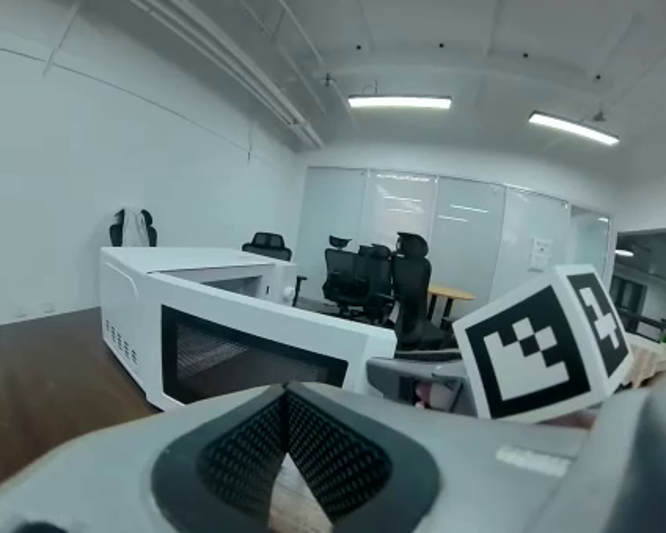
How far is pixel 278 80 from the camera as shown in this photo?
2853mm

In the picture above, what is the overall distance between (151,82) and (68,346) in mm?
2316

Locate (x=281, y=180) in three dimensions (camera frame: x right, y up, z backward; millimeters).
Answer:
(-806, 1448, -3754)

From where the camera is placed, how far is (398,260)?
1.804 metres

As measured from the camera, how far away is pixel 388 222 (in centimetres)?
382.2

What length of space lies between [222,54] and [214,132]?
86.6 centimetres

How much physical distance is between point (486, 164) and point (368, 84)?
2142mm

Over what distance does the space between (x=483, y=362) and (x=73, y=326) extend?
0.849 m

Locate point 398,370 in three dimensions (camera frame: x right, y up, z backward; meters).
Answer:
(0.058, -0.087, -0.197)

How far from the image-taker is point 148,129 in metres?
1.497

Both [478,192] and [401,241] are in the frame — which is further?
[478,192]

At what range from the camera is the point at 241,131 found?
2.650 m

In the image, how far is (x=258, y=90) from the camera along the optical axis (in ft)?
7.291

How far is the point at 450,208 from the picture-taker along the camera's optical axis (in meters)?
3.561

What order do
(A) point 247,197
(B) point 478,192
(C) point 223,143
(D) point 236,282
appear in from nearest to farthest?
1. (D) point 236,282
2. (C) point 223,143
3. (A) point 247,197
4. (B) point 478,192

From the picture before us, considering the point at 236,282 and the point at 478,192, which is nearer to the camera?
the point at 236,282

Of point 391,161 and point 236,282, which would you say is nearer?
point 236,282

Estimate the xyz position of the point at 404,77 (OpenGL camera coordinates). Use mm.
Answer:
(1142, 2660, -2945)

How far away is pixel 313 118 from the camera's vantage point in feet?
12.977

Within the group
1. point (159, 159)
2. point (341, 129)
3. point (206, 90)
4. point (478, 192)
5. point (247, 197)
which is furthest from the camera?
point (341, 129)

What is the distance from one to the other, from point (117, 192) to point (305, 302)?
3143 mm

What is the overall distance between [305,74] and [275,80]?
0.432 m

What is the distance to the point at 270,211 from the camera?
3591 millimetres
